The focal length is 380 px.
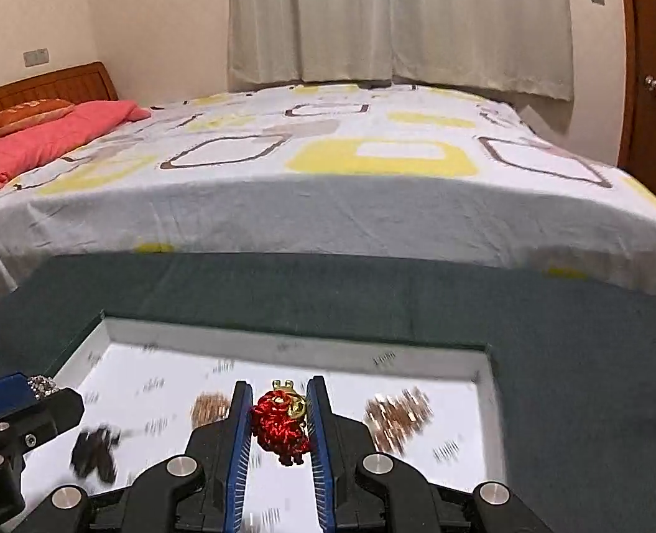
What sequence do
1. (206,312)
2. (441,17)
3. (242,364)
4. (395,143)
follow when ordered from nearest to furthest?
(242,364), (206,312), (395,143), (441,17)

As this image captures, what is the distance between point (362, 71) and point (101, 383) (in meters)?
1.672

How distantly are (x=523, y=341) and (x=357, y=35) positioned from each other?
1619mm

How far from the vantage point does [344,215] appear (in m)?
0.463

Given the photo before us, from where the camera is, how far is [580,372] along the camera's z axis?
0.268 metres

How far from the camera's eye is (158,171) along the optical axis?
0.597 meters

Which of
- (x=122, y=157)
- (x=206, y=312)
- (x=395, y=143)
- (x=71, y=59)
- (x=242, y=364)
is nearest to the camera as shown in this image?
(x=242, y=364)

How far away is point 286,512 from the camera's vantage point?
18.3cm

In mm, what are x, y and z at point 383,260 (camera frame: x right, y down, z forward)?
(66, -7, 446)

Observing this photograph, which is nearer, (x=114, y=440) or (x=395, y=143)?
(x=114, y=440)

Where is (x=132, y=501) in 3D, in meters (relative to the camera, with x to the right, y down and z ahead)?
(-0.036, 0.044, 0.055)

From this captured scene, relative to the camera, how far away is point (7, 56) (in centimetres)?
112.5

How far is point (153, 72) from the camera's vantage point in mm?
1781

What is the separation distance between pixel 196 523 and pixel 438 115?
97.8cm

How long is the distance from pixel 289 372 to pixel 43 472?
207mm

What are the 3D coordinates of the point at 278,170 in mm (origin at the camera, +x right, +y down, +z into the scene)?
(-65, -130, 500)

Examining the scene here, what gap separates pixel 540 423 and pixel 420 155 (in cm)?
39.9

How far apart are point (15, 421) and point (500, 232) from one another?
473 mm

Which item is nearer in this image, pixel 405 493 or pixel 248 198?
pixel 405 493

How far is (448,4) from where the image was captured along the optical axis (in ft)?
4.364

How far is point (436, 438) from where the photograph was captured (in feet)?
0.732

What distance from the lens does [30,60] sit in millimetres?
1274

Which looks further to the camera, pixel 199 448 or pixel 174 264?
pixel 174 264
